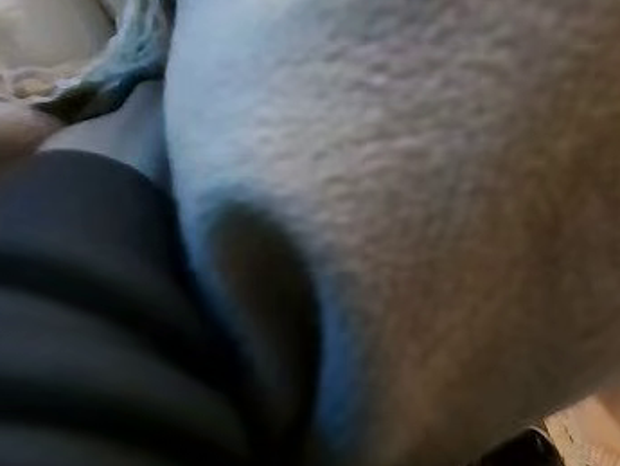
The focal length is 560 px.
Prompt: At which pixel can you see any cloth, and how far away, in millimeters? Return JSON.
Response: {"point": [513, 81], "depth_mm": 53}

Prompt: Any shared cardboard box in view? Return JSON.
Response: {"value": false}

